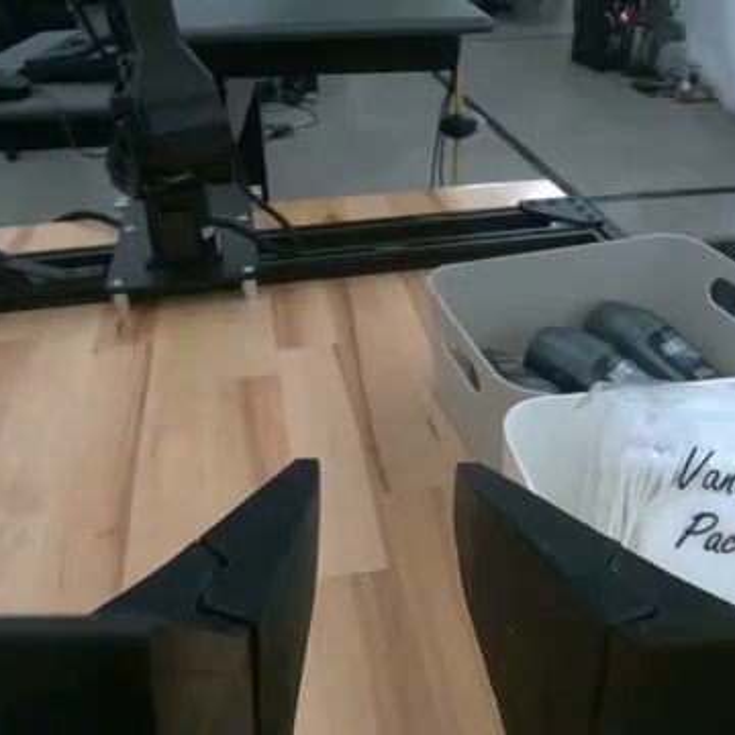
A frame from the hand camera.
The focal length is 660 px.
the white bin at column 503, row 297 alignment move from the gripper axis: 10 centimetres to the right; 5 centimetres down
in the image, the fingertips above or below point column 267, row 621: above
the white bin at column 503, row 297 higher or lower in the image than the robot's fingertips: higher
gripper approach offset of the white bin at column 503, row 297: 32 centimetres
